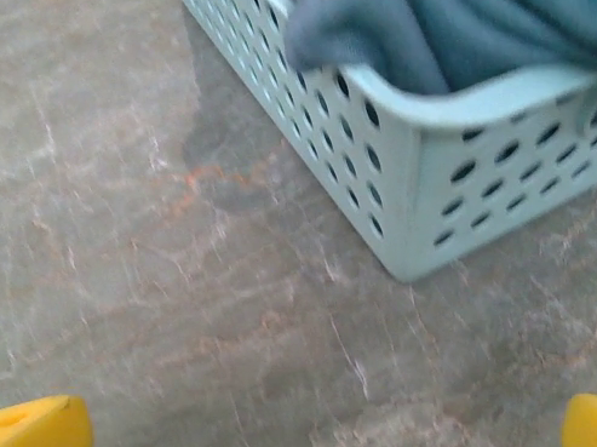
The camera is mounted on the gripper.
The horizontal offset in the image from the tool tip to the grey-blue cloth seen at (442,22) is 0.024 m right.
The estimated depth of the grey-blue cloth from the camera is 0.099 m.
